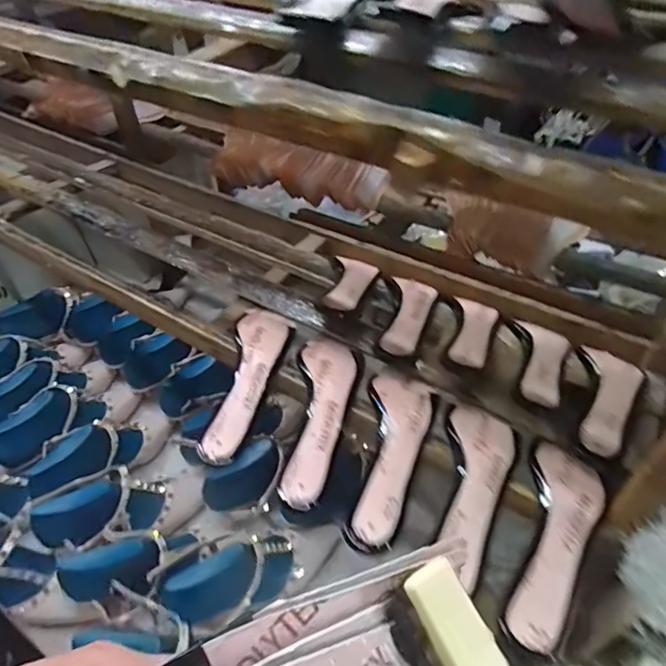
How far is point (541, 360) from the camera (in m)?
0.54
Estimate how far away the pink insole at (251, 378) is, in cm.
56.4
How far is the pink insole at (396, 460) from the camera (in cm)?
50.6
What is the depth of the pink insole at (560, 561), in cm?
44.3
